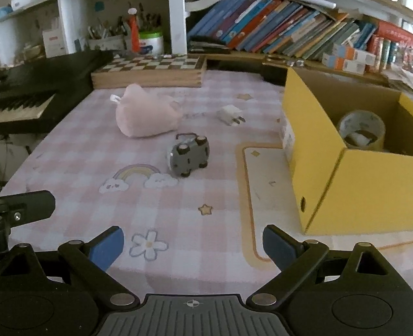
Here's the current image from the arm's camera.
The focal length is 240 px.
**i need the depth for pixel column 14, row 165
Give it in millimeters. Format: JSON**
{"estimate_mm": 1017}

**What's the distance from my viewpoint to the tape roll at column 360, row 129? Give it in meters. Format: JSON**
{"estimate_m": 0.352}

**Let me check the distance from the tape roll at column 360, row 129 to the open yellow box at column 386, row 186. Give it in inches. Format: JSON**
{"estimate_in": 8.2}

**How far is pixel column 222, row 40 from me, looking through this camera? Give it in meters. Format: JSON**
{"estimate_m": 0.672}

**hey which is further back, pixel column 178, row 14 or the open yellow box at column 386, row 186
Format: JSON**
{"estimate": "pixel column 178, row 14"}

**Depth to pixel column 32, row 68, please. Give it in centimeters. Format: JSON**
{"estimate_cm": 63.1}

